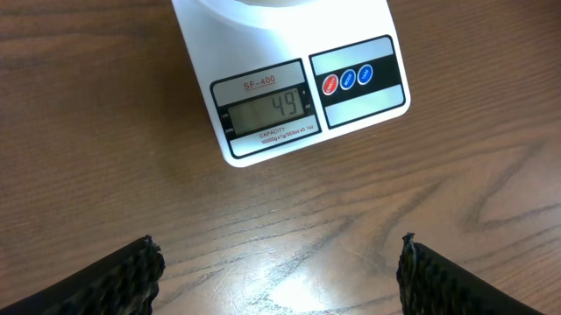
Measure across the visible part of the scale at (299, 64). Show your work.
Actual size ~ 15.1 cm
Opposite edges: (200, 86), (393, 24)
Size in the image = sqrt((393 - 200)**2 + (86 - 24)**2) = 203 px
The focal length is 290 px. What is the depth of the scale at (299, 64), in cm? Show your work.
Distance = focal length * actual size / size in the image = 290 * 15.1 / 203 = 21.6 cm
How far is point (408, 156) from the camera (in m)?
0.238
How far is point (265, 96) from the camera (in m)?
0.200
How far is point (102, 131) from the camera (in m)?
0.199
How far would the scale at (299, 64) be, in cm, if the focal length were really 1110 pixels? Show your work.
Distance = focal length * actual size / size in the image = 1110 * 15.1 / 203 = 82.6 cm
